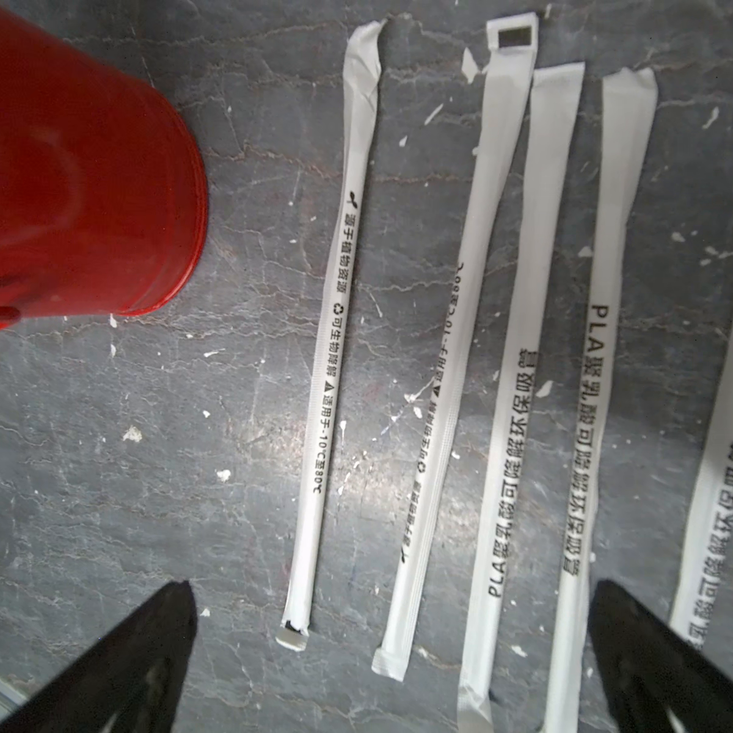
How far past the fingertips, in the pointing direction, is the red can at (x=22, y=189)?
Around 5.1 cm forward.

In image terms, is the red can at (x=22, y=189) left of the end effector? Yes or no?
Yes

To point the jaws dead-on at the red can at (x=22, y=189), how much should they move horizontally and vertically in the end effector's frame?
You'd move 9.9 cm left and 7.9 cm up.

